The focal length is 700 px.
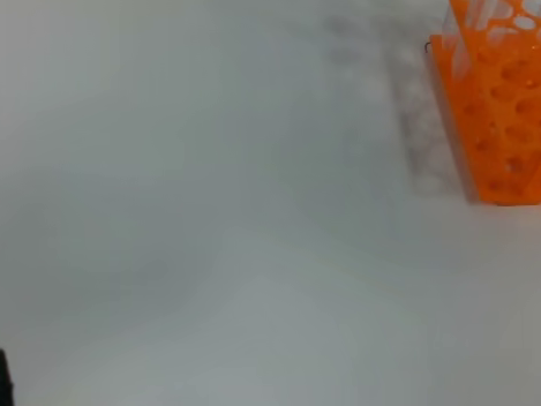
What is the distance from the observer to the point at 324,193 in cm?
44.3

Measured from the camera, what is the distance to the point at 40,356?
36.4cm

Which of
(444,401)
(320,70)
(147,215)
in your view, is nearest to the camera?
(444,401)

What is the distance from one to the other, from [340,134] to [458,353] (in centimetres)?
17.0

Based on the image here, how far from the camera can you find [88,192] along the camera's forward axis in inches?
17.09

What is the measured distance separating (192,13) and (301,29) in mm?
86

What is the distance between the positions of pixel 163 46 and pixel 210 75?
0.153 ft

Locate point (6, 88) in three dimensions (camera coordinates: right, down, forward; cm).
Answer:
(-18.2, -7.9, 48.7)

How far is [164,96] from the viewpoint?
49.0 centimetres

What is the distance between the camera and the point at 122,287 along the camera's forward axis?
0.393m

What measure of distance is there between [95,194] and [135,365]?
0.393 feet

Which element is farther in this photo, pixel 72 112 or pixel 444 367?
pixel 72 112

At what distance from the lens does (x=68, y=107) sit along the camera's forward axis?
1.569 feet

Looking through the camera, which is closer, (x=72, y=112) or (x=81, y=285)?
(x=81, y=285)

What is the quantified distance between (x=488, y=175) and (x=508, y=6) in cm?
11.5

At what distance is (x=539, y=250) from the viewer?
423mm

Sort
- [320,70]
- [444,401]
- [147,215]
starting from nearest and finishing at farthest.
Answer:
1. [444,401]
2. [147,215]
3. [320,70]

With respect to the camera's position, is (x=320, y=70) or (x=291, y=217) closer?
(x=291, y=217)

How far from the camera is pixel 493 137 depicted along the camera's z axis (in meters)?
0.433

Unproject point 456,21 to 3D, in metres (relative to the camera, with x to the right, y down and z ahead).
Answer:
(0.118, -0.116, 0.454)

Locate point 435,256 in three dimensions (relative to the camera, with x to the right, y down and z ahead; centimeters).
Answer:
(9.8, 3.2, 41.6)

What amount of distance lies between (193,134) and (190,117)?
0.054 ft

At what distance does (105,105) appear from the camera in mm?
482
